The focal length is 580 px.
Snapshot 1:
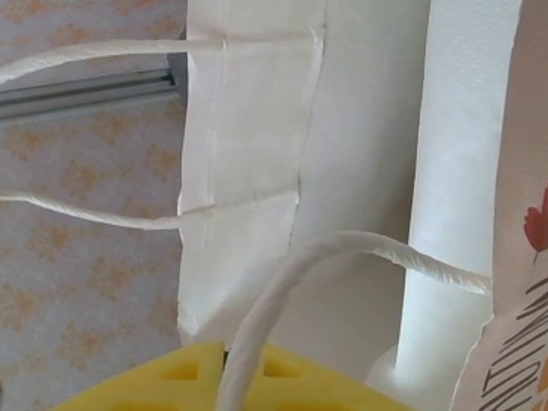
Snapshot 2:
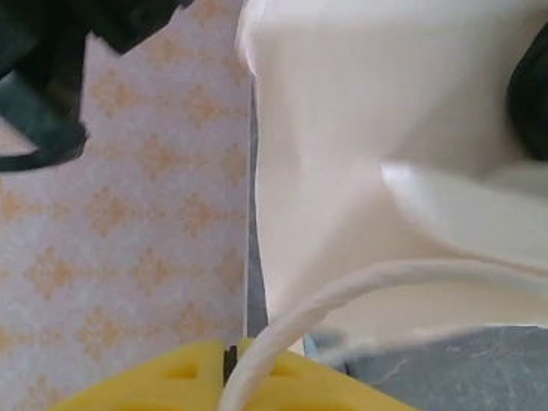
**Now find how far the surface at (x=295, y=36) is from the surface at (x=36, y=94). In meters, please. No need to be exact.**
Approximately 0.12 metres.

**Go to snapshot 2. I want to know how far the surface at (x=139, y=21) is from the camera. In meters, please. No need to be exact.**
About 0.13 metres from the camera.

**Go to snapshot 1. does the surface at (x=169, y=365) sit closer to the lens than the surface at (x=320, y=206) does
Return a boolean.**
True

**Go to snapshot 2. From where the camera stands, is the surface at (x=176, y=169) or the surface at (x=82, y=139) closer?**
The surface at (x=82, y=139) sits closer.

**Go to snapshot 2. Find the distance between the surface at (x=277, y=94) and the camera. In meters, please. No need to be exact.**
Estimated at 0.21 metres.

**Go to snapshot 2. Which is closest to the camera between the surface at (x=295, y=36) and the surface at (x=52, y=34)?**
It looks like the surface at (x=52, y=34) is nearer.

